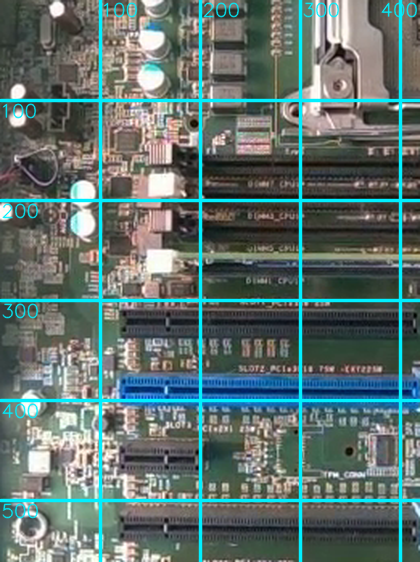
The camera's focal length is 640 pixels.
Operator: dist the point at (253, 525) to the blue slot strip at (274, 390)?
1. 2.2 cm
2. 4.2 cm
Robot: 2. 4.2 cm
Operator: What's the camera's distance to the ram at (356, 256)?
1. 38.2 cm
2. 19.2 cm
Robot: 2. 19.2 cm
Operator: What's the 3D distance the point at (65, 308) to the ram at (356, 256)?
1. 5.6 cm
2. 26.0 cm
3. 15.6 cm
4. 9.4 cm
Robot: 4. 9.4 cm
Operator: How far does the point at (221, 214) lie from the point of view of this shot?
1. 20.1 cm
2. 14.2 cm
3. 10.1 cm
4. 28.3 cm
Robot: 1. 20.1 cm
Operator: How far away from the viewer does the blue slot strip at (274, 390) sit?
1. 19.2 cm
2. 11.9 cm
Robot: 1. 19.2 cm
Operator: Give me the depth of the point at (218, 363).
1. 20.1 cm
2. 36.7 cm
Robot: 1. 20.1 cm
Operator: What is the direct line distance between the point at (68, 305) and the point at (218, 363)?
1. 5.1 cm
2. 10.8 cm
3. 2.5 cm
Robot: 1. 5.1 cm
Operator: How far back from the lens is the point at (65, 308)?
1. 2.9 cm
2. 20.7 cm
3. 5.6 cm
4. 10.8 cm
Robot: 2. 20.7 cm
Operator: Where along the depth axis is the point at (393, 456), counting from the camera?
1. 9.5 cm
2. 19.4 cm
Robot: 2. 19.4 cm
